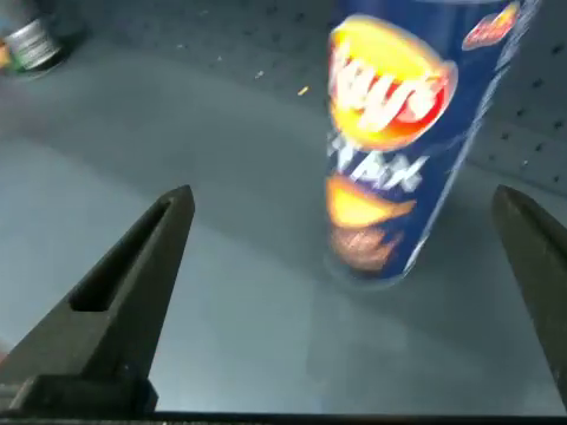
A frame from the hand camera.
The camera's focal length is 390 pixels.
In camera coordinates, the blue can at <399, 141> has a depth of 6 inches.
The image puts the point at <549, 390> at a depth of 9 inches.
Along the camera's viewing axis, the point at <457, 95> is 5 inches out.
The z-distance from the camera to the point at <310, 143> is 14 inches.
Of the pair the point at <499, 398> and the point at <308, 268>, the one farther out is the point at <308, 268>.
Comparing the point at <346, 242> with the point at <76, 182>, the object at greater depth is the point at <76, 182>.
